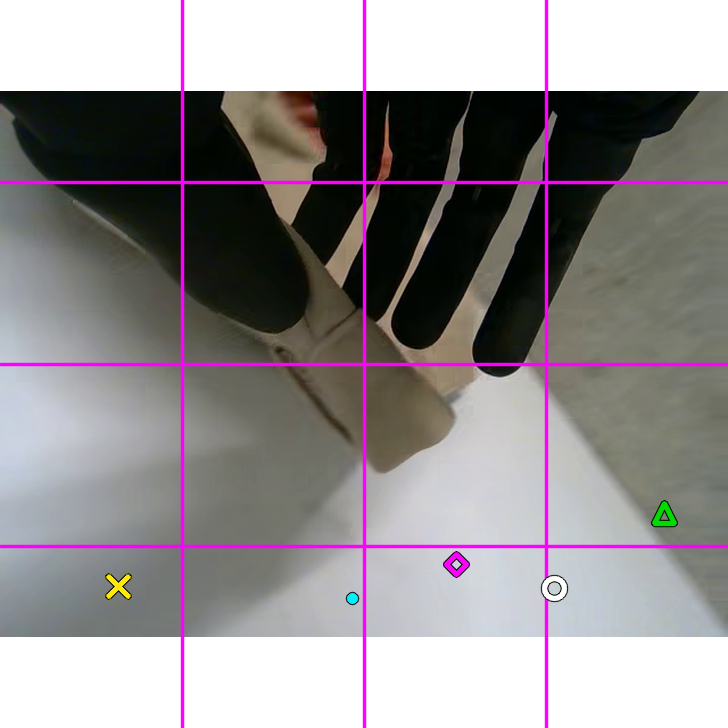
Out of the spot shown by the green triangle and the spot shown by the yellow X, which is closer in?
The spot shown by the yellow X
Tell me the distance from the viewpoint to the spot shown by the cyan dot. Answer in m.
0.232m
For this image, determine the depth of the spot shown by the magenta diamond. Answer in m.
0.297m
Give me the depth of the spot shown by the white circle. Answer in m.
0.357m
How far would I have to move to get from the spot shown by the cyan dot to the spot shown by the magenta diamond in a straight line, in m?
0.095m
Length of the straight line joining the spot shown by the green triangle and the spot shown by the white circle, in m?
0.332m
